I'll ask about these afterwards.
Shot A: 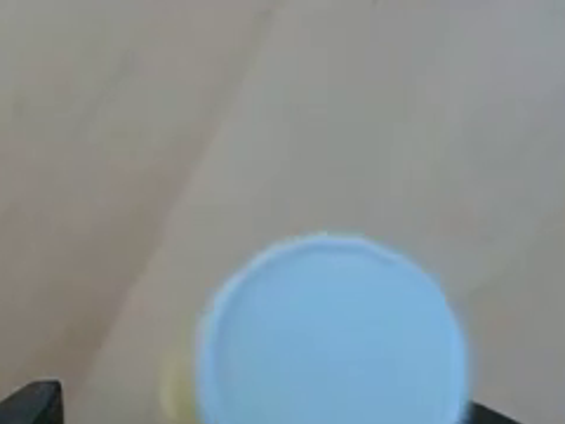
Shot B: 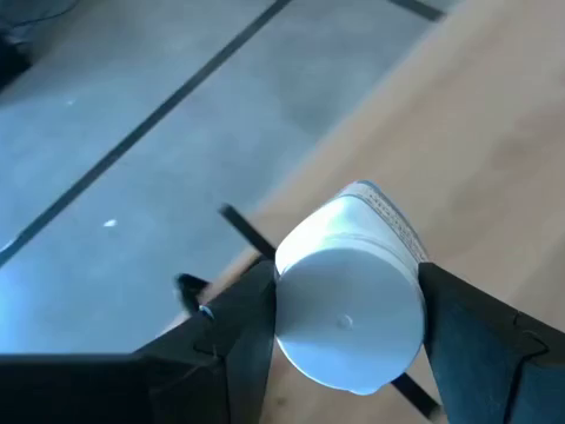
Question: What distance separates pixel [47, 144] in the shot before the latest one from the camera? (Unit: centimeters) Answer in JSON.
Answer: {"value_cm": 14.2}

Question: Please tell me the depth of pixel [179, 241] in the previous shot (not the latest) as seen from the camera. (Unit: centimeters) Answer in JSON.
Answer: {"value_cm": 14.4}

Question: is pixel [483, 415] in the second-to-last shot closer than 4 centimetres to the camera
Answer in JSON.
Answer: {"value": false}

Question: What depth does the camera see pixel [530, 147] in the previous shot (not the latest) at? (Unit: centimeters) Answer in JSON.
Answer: {"value_cm": 16.8}

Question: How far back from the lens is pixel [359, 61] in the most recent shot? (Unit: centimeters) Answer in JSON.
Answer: {"value_cm": 160.8}

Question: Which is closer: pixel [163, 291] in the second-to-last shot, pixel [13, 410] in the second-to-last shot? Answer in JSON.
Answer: {"value": "pixel [13, 410] in the second-to-last shot"}

